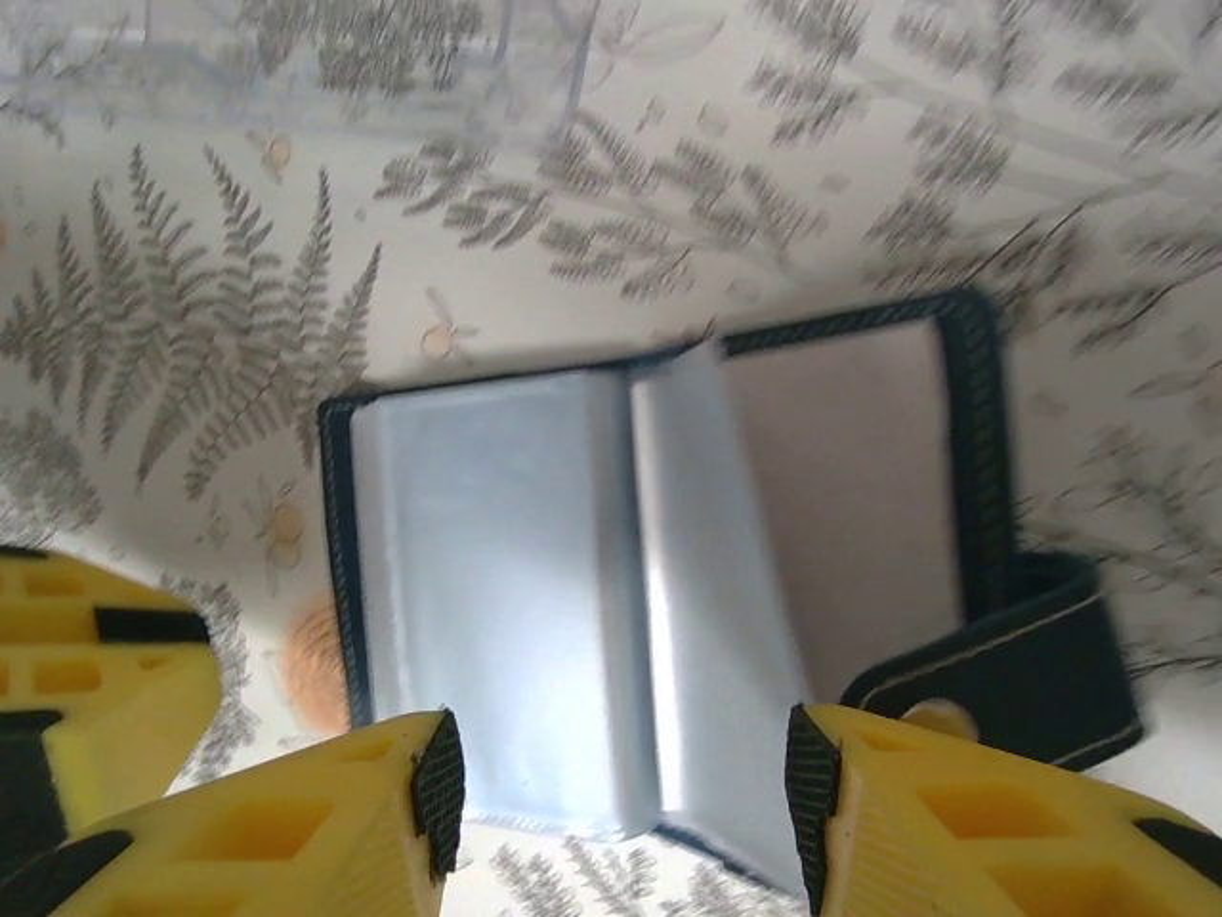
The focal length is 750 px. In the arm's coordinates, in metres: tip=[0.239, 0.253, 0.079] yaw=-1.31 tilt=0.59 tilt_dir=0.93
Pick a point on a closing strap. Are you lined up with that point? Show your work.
Closing strap: pixel (993, 660)
Spot straight below the gripper: (730, 644)
Offset right in the image ≈ 0.044 m
Offset up in the image ≈ 0.006 m (measured parallel to the ground, though from here the point appears below the landing spot)
Image right, in the arm's axes = (cos(yaw), sin(yaw)) = (cos(-1.31), sin(-1.31)) = (0.258, -0.966)
Image up, in the arm's axes = (-sin(yaw), cos(yaw)) = (0.966, 0.258)
Move = offset right × image right + offset up × image up = 0.044 × (0.258, -0.966) + 0.006 × (0.966, 0.258) = (0.017, -0.041) m
Target = tip + move = (0.239, 0.253) + (0.017, -0.041) = (0.256, 0.212) m
Length of the move = √(0.017² + (-0.041)²) = 0.044 m
Lined up (within 0.02 m)? 0.044 ≥ 0.02, so no
